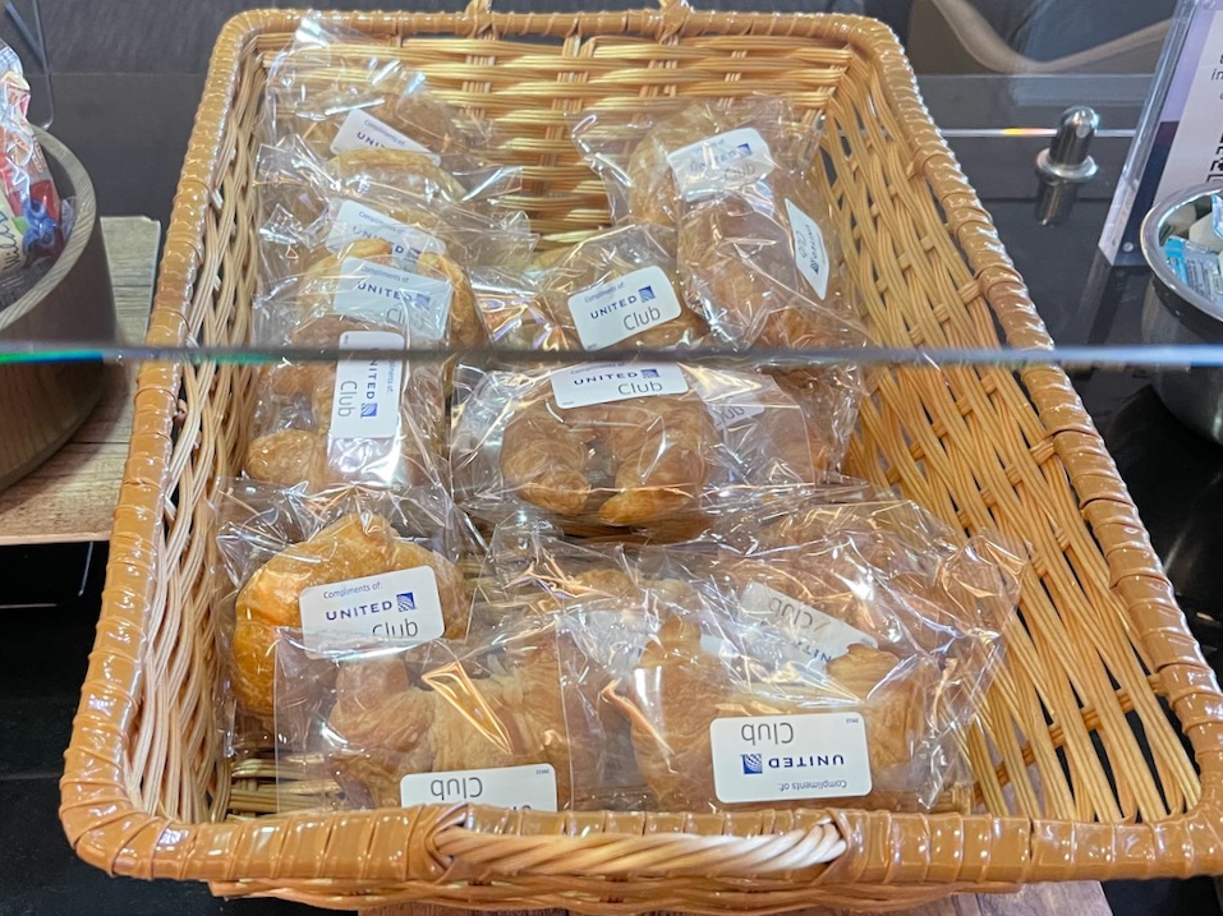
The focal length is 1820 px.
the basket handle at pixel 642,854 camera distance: 0.556 metres
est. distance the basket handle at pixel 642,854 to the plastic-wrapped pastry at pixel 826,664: 0.166 metres
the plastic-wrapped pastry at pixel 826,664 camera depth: 0.692 metres
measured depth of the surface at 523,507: 0.805 metres
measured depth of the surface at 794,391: 0.837 metres
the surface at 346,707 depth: 0.692 metres
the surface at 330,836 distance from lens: 0.582 metres
